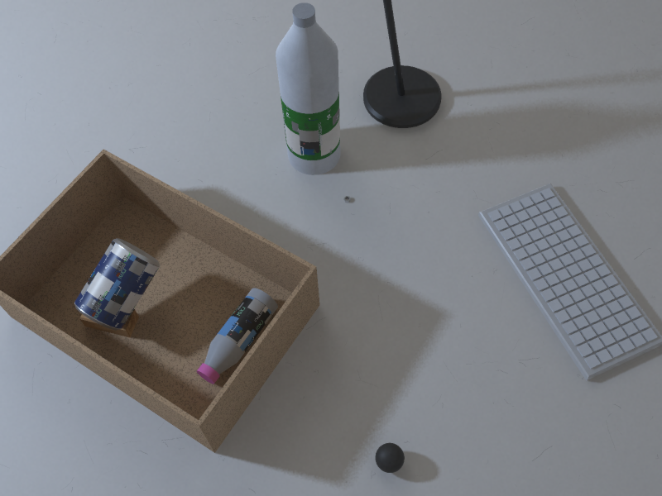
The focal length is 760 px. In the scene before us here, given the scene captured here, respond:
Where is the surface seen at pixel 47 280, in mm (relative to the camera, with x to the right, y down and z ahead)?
(-432, 50, 1165)

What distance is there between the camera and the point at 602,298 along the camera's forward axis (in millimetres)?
1113

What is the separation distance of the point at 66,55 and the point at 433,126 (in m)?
0.682

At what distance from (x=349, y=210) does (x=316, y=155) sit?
101 mm

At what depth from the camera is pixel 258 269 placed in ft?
3.762

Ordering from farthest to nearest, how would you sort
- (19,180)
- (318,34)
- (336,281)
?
(19,180)
(336,281)
(318,34)

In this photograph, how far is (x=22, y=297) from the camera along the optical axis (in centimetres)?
113.1

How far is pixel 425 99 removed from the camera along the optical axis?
130.5cm

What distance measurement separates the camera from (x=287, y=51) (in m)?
1.045

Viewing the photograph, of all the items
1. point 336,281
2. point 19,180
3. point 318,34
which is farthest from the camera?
point 19,180

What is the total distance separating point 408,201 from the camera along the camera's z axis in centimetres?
122.4

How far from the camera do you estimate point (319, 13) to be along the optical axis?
143.9cm

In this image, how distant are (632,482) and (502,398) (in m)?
0.193

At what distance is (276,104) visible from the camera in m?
1.331

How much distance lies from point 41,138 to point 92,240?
238 millimetres

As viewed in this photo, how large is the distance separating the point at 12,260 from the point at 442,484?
0.664m

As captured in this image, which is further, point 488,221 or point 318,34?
point 488,221

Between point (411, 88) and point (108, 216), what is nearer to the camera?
point (108, 216)

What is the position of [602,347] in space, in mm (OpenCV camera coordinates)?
(381, 140, 1074)

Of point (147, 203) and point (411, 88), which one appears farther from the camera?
point (411, 88)

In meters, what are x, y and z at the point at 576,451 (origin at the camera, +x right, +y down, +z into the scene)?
(0.327, 0.272, 1.019)

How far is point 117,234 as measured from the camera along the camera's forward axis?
120.4 cm

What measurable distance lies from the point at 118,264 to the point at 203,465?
294 mm
